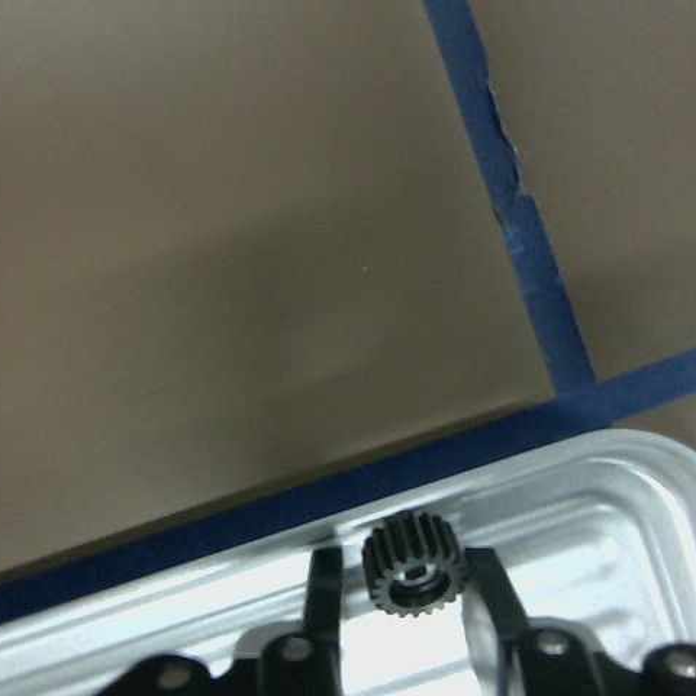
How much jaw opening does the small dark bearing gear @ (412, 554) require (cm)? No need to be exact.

2 centimetres

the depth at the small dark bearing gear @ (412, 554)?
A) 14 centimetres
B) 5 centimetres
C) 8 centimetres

A

